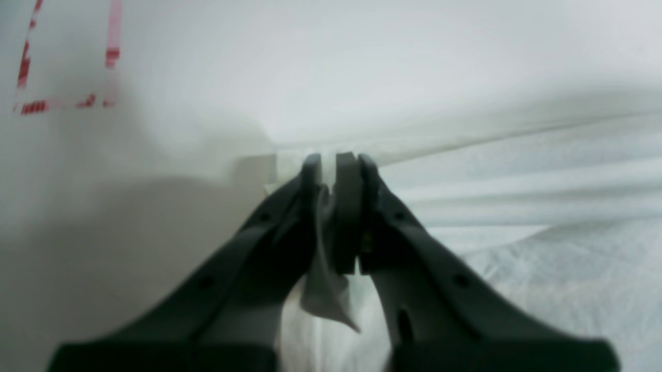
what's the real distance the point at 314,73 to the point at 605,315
roughly 9.0 inches
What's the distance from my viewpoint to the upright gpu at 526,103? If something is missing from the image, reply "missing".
missing
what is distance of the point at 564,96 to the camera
roughly 7.2 inches
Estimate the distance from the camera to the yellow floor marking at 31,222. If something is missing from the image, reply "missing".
missing
